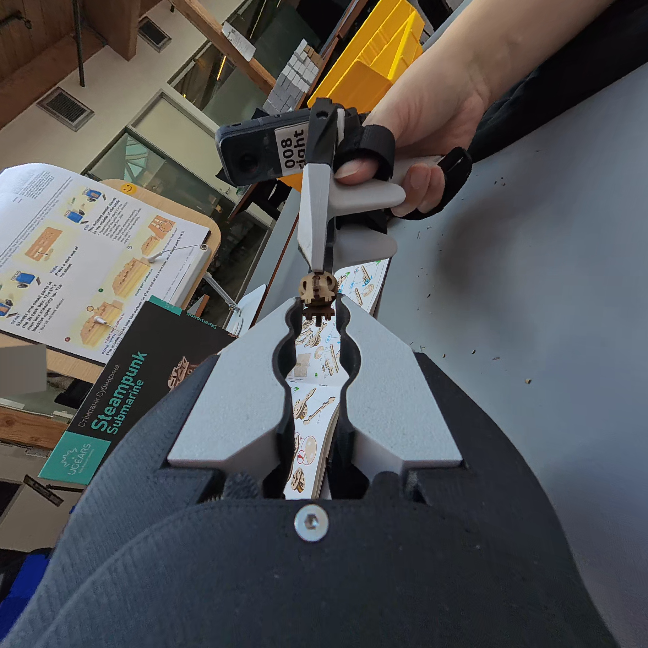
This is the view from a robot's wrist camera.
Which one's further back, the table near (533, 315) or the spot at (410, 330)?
The spot at (410, 330).

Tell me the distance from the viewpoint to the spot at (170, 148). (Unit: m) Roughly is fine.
4.37 m.

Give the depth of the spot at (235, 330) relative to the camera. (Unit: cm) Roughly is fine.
59 cm.

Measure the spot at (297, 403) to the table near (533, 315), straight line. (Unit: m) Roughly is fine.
0.21 m.

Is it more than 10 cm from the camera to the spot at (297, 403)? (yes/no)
Yes.

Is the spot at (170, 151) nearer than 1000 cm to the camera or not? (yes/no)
Yes.

